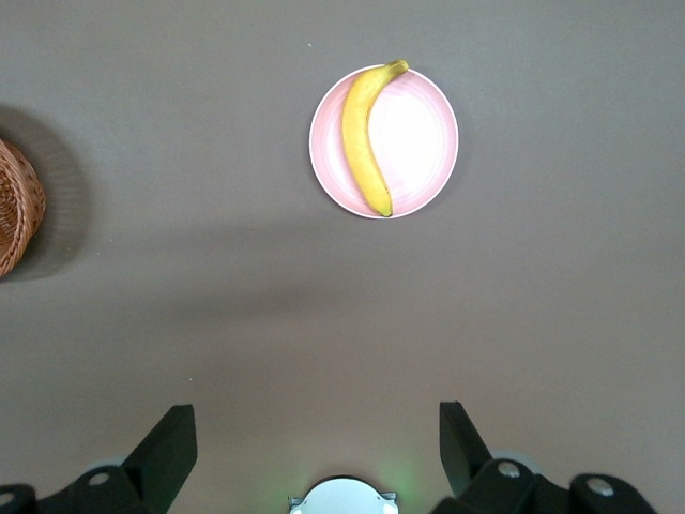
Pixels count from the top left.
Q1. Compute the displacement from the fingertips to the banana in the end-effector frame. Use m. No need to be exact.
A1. 0.04 meters right, then 0.23 meters up, then 0.37 meters forward.

